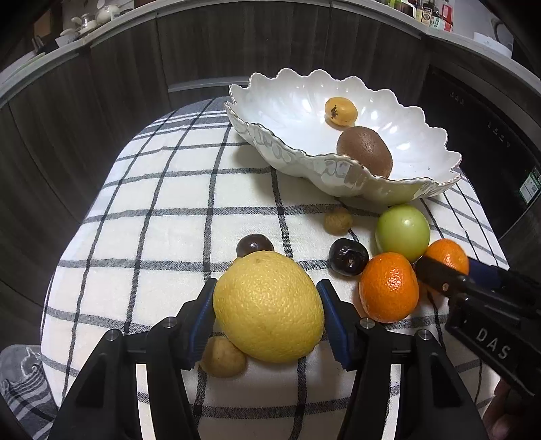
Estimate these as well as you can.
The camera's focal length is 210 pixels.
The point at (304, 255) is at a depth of 15.7 centimeters.
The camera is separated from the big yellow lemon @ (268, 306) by 8.3 centimeters.
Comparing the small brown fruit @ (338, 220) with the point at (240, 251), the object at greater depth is the small brown fruit @ (338, 220).
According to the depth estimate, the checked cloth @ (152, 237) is 16.0 centimeters from the camera.
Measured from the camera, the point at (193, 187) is 19.4 centimeters away.
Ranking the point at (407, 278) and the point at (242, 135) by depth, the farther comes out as the point at (242, 135).
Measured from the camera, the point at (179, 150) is 23.4 centimeters away.
